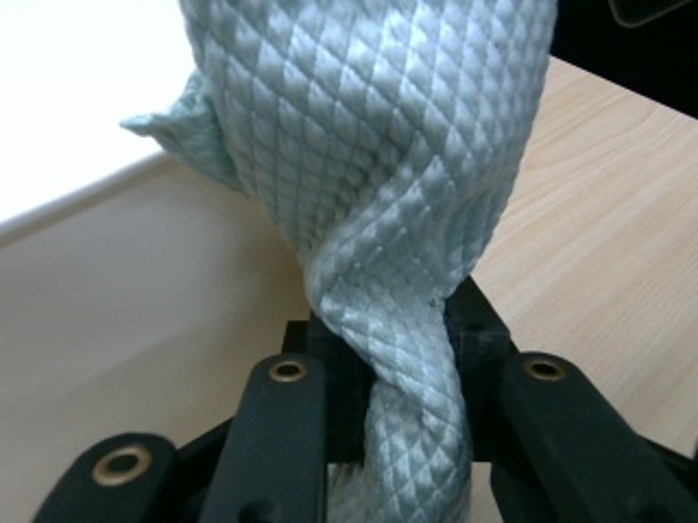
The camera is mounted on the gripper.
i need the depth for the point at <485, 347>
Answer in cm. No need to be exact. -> Looks like 8 cm.
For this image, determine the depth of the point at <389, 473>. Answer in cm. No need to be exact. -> Roughly 7 cm from the viewpoint.
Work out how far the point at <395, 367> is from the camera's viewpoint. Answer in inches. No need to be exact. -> Looks like 3 in.
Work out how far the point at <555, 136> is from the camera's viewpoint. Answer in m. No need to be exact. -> The camera is 0.31 m from the point at <555, 136>.
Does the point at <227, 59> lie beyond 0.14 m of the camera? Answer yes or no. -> No.
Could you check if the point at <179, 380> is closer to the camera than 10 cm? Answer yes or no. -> No.
